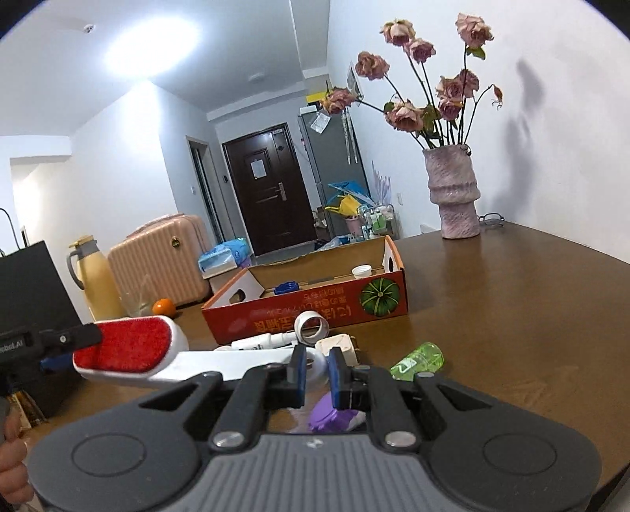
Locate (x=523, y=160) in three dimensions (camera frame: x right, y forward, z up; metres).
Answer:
(0.527, 0.560, 0.315)

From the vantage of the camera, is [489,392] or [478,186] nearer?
[489,392]

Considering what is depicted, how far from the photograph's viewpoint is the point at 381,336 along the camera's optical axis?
0.377m

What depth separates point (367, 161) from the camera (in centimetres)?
271.3

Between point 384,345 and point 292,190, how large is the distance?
185.99 inches

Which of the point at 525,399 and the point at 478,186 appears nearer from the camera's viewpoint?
the point at 525,399

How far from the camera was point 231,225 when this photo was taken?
4425 mm

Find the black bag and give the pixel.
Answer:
(32, 284)

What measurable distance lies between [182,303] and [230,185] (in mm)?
4394

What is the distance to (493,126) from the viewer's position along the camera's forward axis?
62.6cm

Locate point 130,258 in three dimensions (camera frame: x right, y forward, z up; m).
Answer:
(-0.513, 0.690, 0.072)

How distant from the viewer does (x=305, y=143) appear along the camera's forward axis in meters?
2.973

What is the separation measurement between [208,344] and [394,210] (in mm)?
1988

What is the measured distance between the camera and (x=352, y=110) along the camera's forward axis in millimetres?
2555

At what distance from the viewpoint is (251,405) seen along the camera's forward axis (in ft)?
0.233

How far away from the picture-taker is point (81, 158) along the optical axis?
242.1cm

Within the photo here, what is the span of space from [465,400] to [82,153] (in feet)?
13.210

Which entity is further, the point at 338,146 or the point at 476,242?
the point at 338,146

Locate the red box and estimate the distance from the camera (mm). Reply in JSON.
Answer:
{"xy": [282, 316], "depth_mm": 437}
